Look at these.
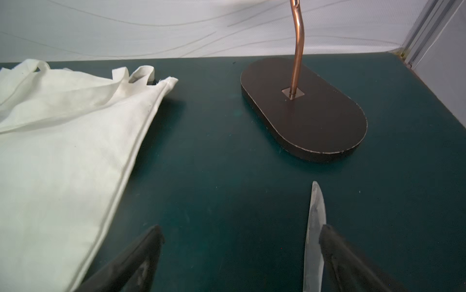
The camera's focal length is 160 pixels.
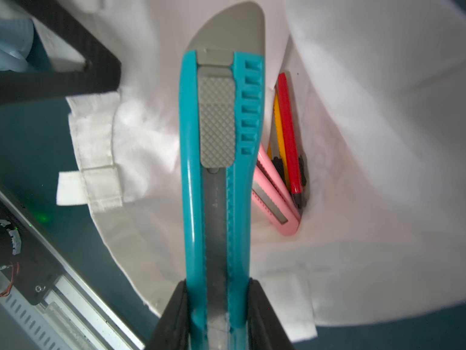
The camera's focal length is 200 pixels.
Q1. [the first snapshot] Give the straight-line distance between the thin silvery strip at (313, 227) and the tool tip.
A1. 10.4 centimeters

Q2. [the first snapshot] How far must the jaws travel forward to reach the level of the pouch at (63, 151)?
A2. 10.8 centimeters

